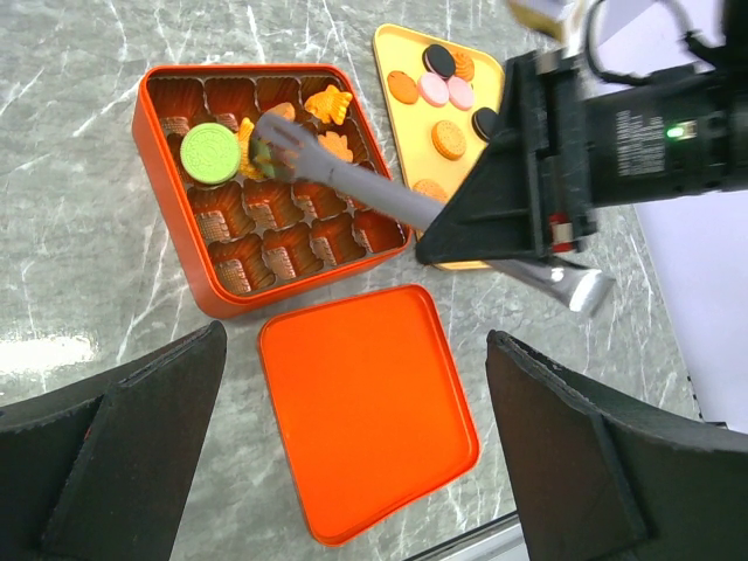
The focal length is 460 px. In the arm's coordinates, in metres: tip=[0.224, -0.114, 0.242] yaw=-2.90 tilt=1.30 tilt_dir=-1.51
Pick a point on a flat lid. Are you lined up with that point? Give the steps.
Flat lid: pixel (368, 409)
Going straight down, the gripper lands at: (199, 401)
Error right in the picture ≈ 0.144 m
Error up in the picture ≈ 0.003 m
Picture right, in the arm's axes = (cos(yaw), sin(yaw)) = (cos(-2.90), sin(-2.90)) = (-0.971, -0.239)
Picture up, in the arm's axes = (-sin(yaw), cos(yaw)) = (0.239, -0.971)
Move = error right · picture right + error up · picture up = 0.144 · (-0.971, -0.239) + 0.003 · (0.239, -0.971) = (-0.139, -0.037) m
New position = tip + move = (0.224, -0.114) + (-0.139, -0.037) = (0.085, -0.151) m
Length of the move = √((-0.139)² + (-0.037)²) = 0.144 m
Lined up (within 0.02 m)? 0.144 ≥ 0.02, so no
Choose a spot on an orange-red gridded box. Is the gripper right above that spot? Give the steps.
Orange-red gridded box: pixel (158, 175)
Going straight down, the gripper lands at: (199, 401)
Error right in the picture ≈ -0.058 m
Error up in the picture ≈ 0.155 m
Picture right, in the arm's axes = (cos(yaw), sin(yaw)) = (cos(-2.90), sin(-2.90)) = (-0.971, -0.239)
Picture up, in the arm's axes = (-sin(yaw), cos(yaw)) = (0.239, -0.971)
Move = error right · picture right + error up · picture up = -0.058 · (-0.971, -0.239) + 0.155 · (0.239, -0.971) = (0.093, -0.137) m
New position = tip + move = (0.224, -0.114) + (0.093, -0.137) = (0.317, -0.251) m
Length of the move = √(0.093² + (-0.137)²) = 0.166 m
Lined up (within 0.02 m)? 0.166 ≥ 0.02, so no
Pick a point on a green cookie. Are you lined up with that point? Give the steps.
Green cookie: pixel (212, 153)
Going straight down, the gripper lands at: (199, 401)
Error right in the picture ≈ -0.027 m (measured in the arm's xy plane; from this camera angle, the point appears right of the landing spot)
Error up in the picture ≈ 0.169 m
Picture right, in the arm's axes = (cos(yaw), sin(yaw)) = (cos(-2.90), sin(-2.90)) = (-0.971, -0.239)
Picture up, in the arm's axes = (-sin(yaw), cos(yaw)) = (0.239, -0.971)
Move = error right · picture right + error up · picture up = -0.027 · (-0.971, -0.239) + 0.169 · (0.239, -0.971) = (0.067, -0.158) m
New position = tip + move = (0.224, -0.114) + (0.067, -0.158) = (0.291, -0.272) m
Length of the move = √(0.067² + (-0.158)²) = 0.172 m
Lined up (within 0.02 m)? 0.172 ≥ 0.02, so no
